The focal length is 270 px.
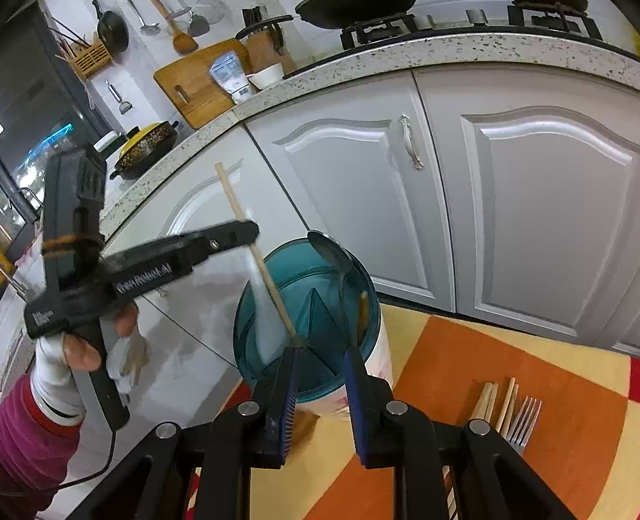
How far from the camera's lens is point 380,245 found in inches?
28.60

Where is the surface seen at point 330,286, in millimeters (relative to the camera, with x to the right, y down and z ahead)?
(9, 22, 234)

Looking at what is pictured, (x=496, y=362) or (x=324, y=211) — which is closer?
(x=496, y=362)

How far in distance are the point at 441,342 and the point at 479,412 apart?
87 millimetres

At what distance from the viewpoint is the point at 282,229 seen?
2.612 ft

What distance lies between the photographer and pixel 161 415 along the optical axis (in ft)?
1.84

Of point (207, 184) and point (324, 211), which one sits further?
point (324, 211)

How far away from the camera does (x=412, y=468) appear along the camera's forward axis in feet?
0.15

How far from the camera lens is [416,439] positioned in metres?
0.06

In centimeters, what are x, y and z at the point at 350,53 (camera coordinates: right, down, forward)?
(5.9, -40.4, 41.5)

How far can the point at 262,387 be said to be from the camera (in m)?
0.09

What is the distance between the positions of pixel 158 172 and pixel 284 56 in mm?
650

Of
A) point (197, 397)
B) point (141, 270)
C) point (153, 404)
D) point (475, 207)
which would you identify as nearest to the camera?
point (141, 270)

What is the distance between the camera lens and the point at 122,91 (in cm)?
72.4

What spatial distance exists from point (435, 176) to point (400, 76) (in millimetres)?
196

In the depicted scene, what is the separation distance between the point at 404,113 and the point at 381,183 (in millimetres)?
179

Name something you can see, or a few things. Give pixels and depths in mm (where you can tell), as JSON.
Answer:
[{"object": "teal utensil holder", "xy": [309, 323], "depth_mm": 237}, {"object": "metal spoon", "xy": [331, 252], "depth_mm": 201}, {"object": "chopstick", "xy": [256, 256]}, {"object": "patterned cloth", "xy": [575, 430]}]

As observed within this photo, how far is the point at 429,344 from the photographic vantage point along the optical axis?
10.24 inches
